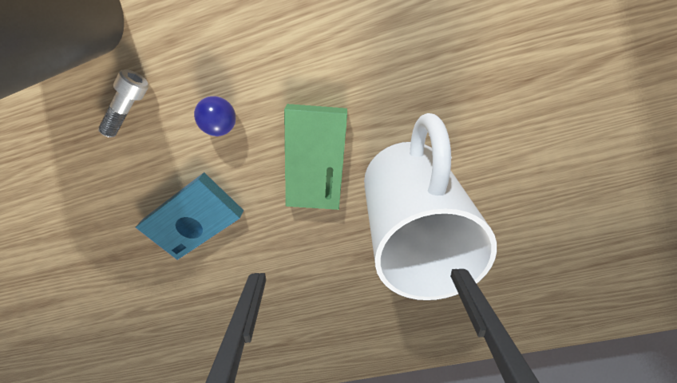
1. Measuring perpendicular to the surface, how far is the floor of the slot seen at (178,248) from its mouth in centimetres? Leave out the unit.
0.6
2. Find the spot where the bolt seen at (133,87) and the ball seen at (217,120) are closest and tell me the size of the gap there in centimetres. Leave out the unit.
3.6
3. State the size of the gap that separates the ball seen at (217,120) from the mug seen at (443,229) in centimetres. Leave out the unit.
10.9
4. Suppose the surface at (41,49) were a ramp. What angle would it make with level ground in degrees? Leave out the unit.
83
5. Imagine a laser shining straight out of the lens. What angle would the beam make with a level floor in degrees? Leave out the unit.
60
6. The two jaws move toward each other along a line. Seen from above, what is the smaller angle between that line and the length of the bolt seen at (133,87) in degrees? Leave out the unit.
48
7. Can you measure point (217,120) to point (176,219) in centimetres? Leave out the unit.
11.0
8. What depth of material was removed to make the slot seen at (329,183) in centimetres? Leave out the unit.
0.8
